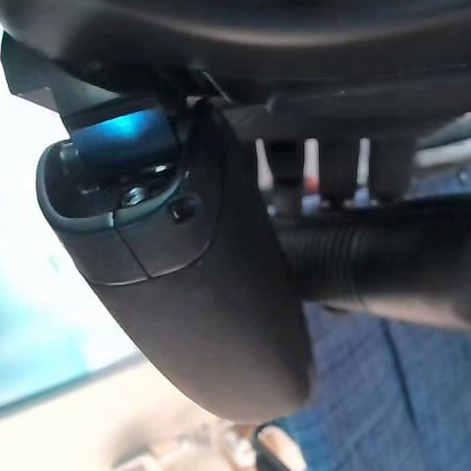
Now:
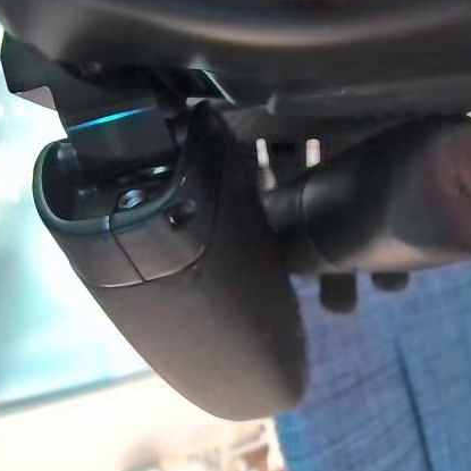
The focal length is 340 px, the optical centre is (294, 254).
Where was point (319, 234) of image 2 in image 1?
moved
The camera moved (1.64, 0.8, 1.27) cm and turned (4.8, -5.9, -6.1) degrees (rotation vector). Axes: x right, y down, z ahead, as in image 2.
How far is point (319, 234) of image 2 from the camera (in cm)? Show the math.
Match in image 1: it moved, so can't triangulate
Estimated depth ≈ 9.1 cm
